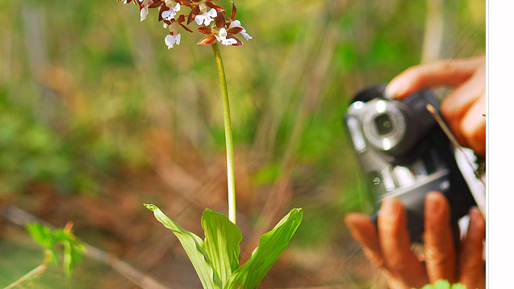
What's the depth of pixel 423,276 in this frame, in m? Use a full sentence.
The range from the camera to pixel 423,276 is 0.482 m.
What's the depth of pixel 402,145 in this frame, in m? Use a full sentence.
The range from the camera to pixel 402,145 is 0.458 m.
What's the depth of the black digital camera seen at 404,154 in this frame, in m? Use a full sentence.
The range from the camera to the black digital camera seen at 404,154 is 0.465 m.
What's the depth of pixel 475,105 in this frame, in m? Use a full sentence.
The range from the camera to pixel 475,105 is 0.461 m.
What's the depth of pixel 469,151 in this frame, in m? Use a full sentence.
The range from the camera to pixel 469,151 is 0.468 m.
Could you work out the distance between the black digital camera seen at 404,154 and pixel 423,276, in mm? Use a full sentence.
From the black digital camera seen at 404,154 to pixel 423,276 it is 95 mm.
